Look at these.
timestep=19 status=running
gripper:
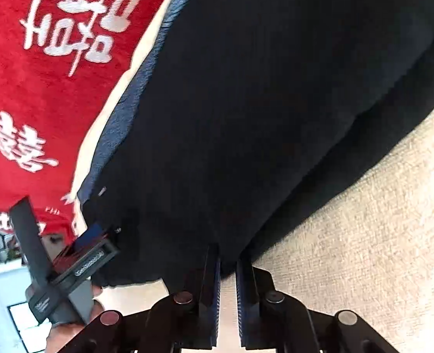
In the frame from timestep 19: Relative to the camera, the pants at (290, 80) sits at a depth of 108 millimeters.
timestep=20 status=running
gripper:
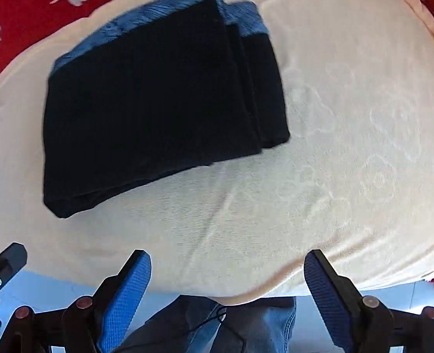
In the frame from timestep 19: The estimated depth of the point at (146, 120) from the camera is 202 millimeters.
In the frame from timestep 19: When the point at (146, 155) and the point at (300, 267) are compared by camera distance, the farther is the point at (146, 155).
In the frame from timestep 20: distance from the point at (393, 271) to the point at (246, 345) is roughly 230 millimeters
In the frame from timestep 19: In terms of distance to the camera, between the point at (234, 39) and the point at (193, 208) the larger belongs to the point at (193, 208).
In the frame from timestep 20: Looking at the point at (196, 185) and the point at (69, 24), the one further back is the point at (69, 24).
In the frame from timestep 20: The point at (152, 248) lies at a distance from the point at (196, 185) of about 100 millimeters.
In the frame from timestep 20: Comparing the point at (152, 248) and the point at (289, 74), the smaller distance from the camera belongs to the point at (289, 74).
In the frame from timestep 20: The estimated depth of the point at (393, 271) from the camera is 214 millimeters.
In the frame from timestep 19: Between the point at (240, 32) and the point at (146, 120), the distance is 115 millimeters.
